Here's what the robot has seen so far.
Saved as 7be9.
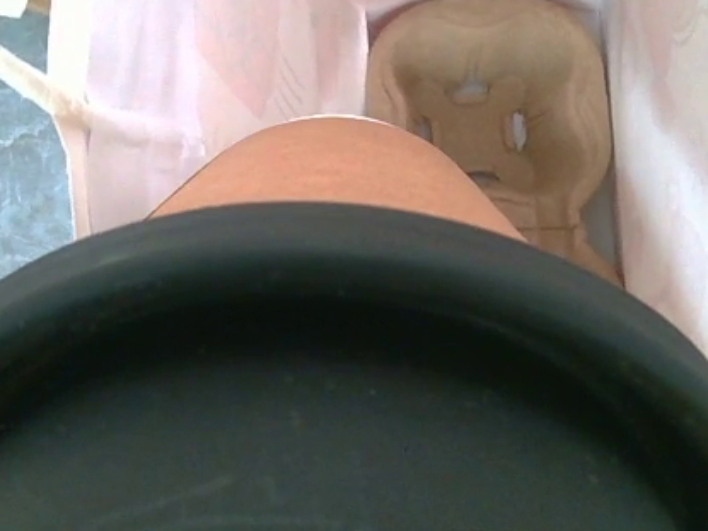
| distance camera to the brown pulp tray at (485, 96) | 30 centimeters. |
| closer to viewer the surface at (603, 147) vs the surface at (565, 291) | The surface at (565, 291). |
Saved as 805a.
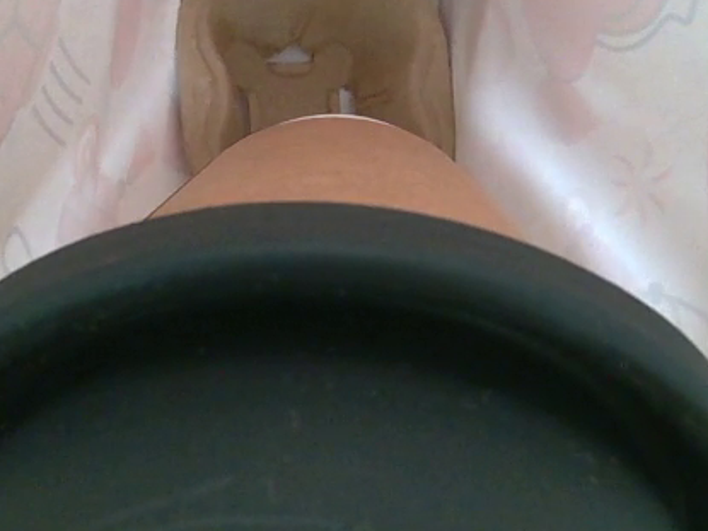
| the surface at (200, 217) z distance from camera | 6 centimeters. |
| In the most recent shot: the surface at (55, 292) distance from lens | 6 centimeters. |
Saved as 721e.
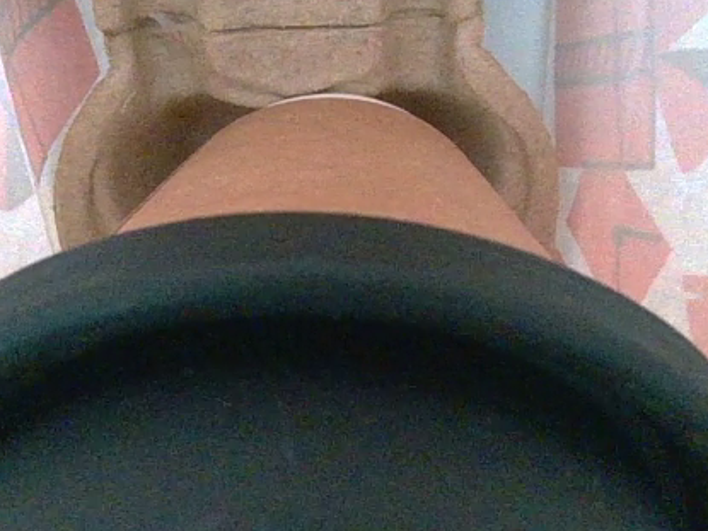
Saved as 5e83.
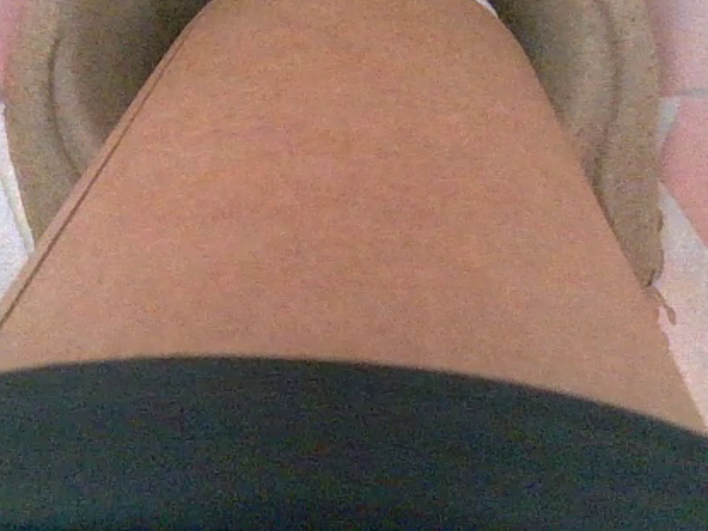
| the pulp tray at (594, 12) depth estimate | 14 centimeters. |
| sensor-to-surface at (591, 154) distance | 16 centimeters. |
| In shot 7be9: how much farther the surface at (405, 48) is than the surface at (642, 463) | 23 centimeters. |
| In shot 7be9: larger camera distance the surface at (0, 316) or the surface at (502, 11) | The surface at (502, 11). |
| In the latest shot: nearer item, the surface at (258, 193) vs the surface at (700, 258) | The surface at (258, 193). |
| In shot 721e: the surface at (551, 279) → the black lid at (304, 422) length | 3 centimeters. |
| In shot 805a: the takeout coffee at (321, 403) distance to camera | 6 centimeters. |
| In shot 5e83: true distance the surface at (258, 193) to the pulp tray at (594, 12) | 11 centimeters. |
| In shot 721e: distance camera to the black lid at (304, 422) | 5 centimeters. |
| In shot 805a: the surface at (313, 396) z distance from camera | 6 centimeters. |
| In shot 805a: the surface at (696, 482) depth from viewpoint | 7 centimeters. |
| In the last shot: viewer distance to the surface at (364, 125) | 8 centimeters. |
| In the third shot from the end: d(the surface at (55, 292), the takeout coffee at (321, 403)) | 3 centimeters. |
